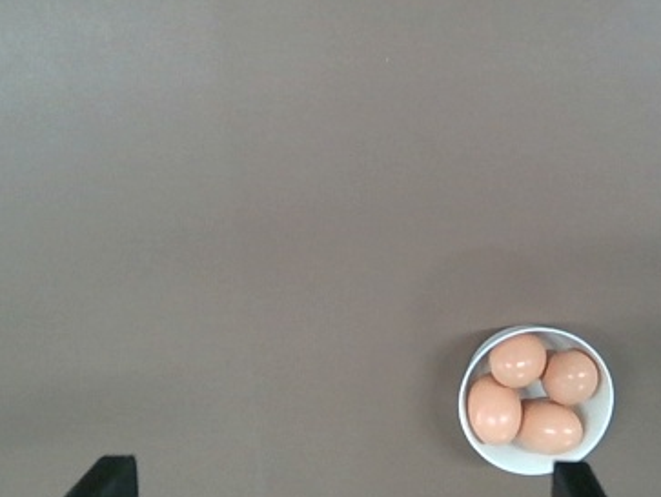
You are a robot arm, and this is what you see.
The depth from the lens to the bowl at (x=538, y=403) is 53.4cm.
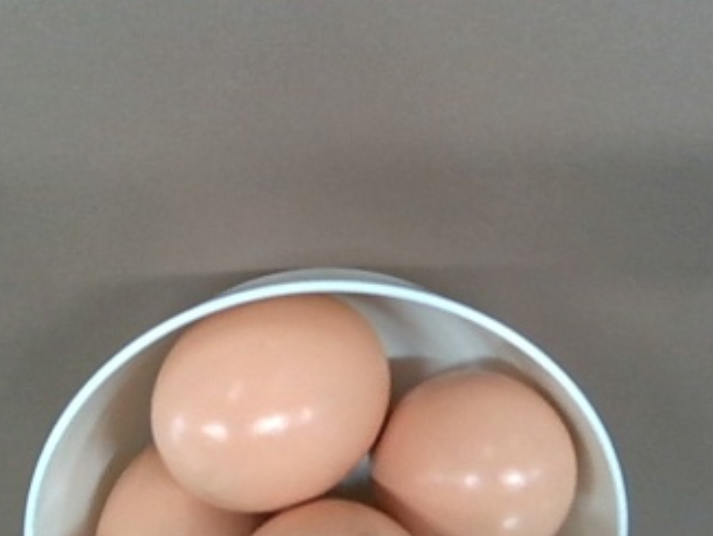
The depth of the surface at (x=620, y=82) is 18.5cm.
